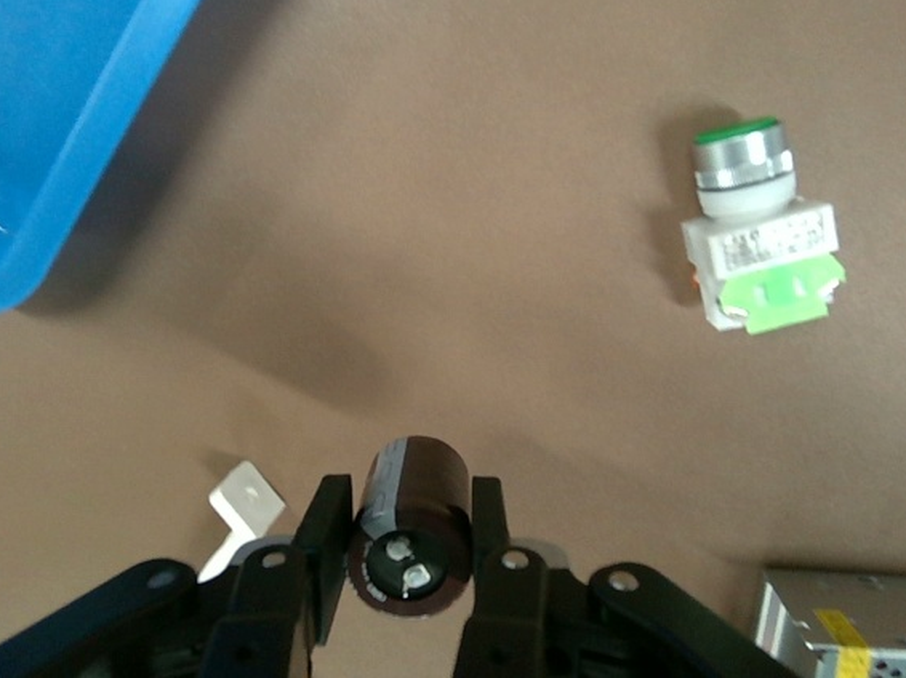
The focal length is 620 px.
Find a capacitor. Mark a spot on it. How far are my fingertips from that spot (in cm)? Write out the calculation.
Where the fingertips would meet: pixel (409, 535), depth ≈ 16.4 cm
Capacitor: pixel (408, 558), depth ≈ 14.3 cm
Ahead = object depth - fingertip depth = 14.3 - 16.4 = -2.1 cm
Right of the fingertips ≈ 0.1 cm
Down from the fingertips ≈ -0.2 cm
Straight-line distance = sqrt(ahead^2 + right^2 + down^2) = sqrt((-2.1)^2 + 0.1^2 + (-0.2)^2) = 2.1 cm
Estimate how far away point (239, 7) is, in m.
0.20
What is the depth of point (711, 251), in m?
0.19
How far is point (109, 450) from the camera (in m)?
0.26
